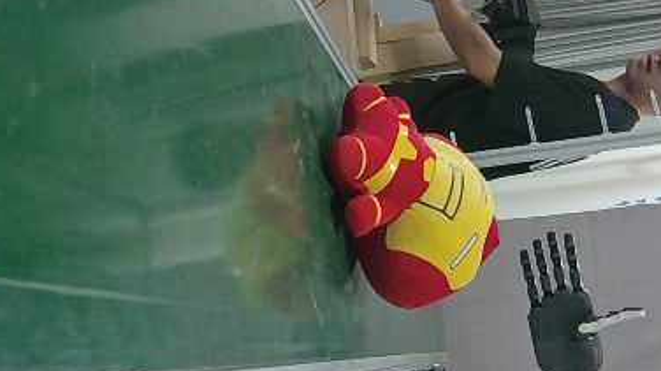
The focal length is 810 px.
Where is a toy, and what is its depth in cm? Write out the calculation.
Location: (419, 210)
Edges: (373, 85), (450, 295)
Size in the image = √((450 - 373)² + (295 - 85)²) = 224 px
Real size ≈ 18.7 cm
Distance = focal length · real size / size in the image = 810 · 18.7 / 224 = 67.6 cm
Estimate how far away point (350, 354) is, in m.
0.628
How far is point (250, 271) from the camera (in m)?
0.392
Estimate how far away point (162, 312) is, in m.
0.283
